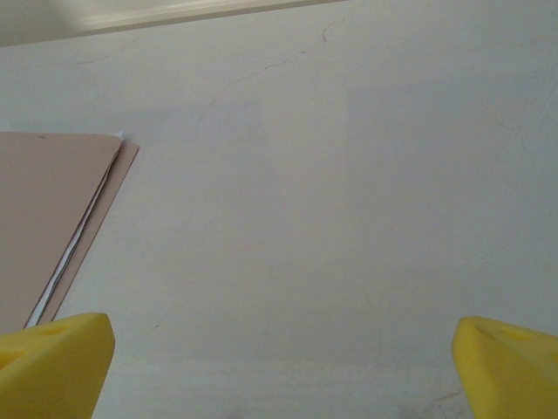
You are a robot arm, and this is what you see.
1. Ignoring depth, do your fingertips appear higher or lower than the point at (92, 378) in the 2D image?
Higher.
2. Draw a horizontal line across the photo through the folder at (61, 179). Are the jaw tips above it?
No.
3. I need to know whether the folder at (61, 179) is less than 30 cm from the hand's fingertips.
Yes.
